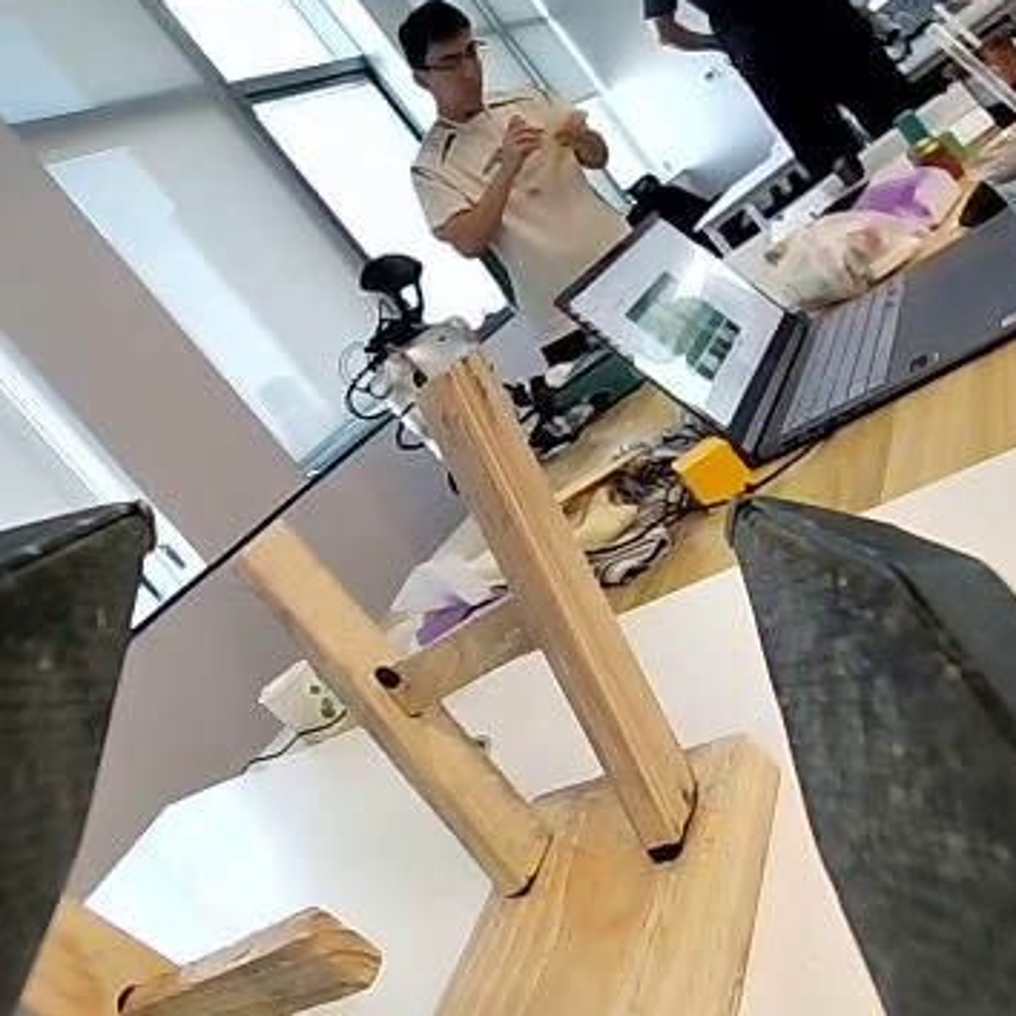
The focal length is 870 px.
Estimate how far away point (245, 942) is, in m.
0.255
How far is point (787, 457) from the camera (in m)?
0.741
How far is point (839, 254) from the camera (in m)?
0.988
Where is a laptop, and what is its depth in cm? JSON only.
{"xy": [770, 374], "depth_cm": 90.3}
